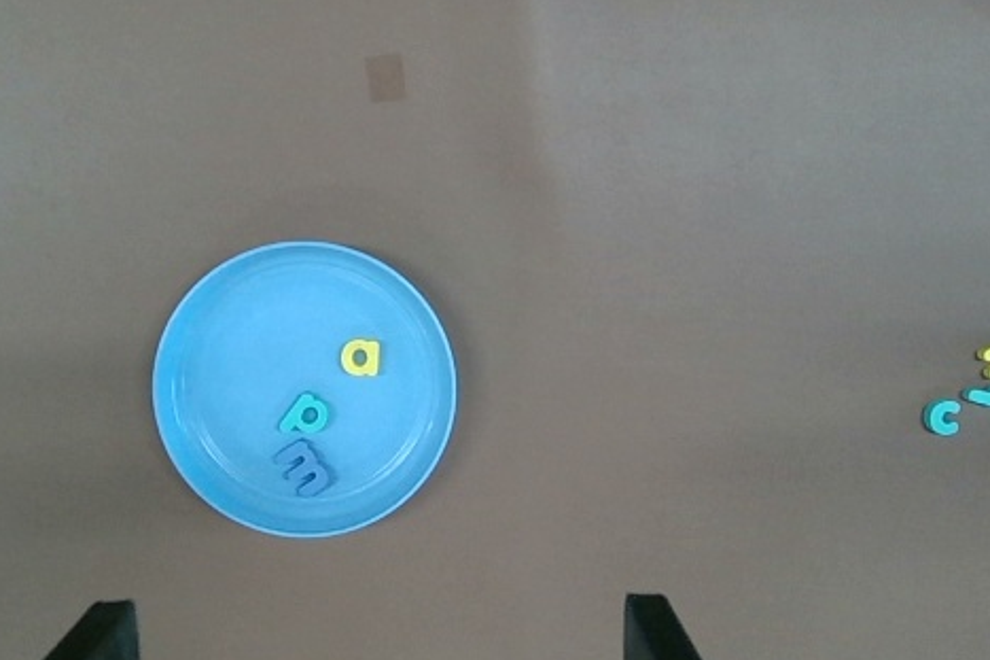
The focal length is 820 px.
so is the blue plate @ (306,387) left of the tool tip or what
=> Yes
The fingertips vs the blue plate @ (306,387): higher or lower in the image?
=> Lower
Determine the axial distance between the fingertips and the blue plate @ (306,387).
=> 0.391 meters
